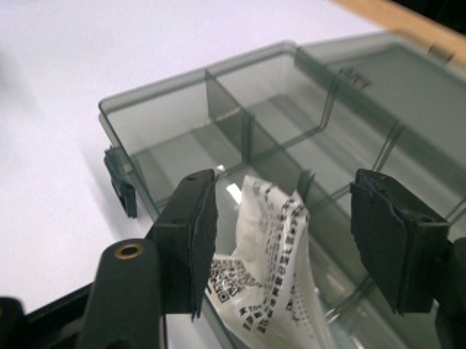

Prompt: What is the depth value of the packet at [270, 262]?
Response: Approximately 123mm.

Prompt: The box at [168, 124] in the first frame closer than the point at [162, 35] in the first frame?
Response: yes

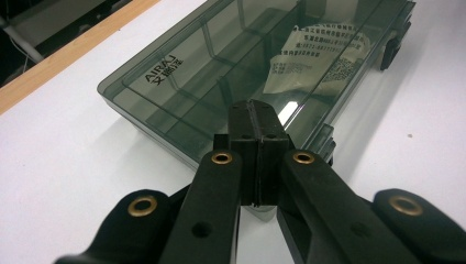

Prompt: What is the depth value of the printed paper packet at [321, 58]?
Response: The printed paper packet at [321, 58] sits about 165mm away.

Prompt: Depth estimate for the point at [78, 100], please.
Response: About 229mm.

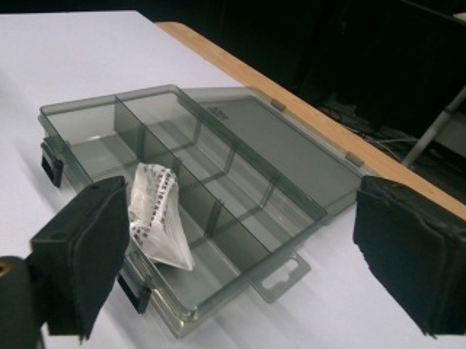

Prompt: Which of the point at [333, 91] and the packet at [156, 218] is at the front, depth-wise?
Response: I'd say the packet at [156, 218].

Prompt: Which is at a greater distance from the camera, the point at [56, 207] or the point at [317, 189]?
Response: Farther: the point at [317, 189]

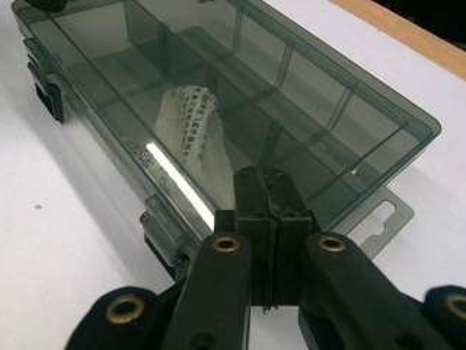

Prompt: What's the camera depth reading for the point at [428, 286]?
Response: Its depth is about 156mm.

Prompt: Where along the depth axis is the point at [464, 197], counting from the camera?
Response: Depth: 194mm.

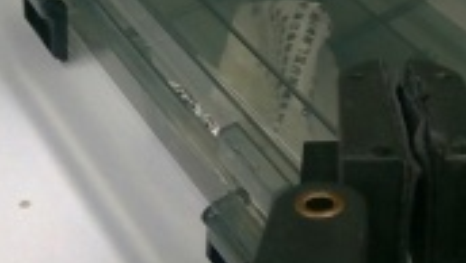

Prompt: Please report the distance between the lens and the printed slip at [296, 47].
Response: About 164mm.

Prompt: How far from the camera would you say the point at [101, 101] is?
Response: 208mm from the camera.

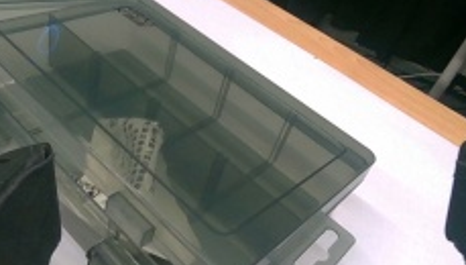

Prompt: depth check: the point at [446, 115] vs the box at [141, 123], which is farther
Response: Looks like the point at [446, 115].

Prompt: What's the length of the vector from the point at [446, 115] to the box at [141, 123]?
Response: I'd say 336mm.

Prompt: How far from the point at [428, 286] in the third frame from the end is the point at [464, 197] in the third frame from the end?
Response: 72mm

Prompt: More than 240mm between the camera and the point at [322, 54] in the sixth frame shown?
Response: yes

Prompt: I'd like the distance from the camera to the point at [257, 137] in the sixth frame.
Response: The camera is 277mm from the point at [257, 137] in the sixth frame.

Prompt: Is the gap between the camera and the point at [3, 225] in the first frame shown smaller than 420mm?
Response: yes

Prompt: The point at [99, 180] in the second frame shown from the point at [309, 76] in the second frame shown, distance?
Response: approx 168mm

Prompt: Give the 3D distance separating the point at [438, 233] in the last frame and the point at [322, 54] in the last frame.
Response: They're about 239mm apart.

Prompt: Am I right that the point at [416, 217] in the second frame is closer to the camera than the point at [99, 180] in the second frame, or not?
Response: yes

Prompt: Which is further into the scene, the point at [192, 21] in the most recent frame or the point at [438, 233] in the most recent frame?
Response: The point at [192, 21] in the most recent frame is the farther one.

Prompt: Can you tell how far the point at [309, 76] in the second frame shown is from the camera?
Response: Depth: 170mm.

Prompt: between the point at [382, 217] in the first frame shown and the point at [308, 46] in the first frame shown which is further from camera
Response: The point at [308, 46] in the first frame shown is farther.

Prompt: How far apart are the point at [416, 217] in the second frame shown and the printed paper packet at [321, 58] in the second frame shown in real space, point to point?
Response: Roughly 131mm.

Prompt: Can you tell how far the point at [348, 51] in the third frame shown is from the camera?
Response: The camera is 1776mm from the point at [348, 51] in the third frame shown.

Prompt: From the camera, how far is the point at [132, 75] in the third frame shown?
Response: The point at [132, 75] in the third frame shown sits about 394mm away.

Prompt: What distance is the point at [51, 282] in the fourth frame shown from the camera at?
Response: I'd say 133mm.

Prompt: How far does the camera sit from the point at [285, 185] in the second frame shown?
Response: Estimated at 82mm.

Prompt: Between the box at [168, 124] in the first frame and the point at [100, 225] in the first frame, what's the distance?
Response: Estimated: 72mm.

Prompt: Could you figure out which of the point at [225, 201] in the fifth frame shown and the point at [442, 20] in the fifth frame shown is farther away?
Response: The point at [442, 20] in the fifth frame shown is the more distant one.

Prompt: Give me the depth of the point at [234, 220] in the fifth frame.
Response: Depth: 128mm.

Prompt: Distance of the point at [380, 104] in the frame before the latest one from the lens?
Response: The depth is 87mm.

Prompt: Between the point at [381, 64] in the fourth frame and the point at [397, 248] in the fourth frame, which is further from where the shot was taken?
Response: The more distant is the point at [381, 64] in the fourth frame.

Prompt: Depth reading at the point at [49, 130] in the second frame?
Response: Maybe 212mm.

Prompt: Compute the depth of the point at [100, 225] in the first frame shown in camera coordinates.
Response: The point at [100, 225] in the first frame shown sits about 174mm away.

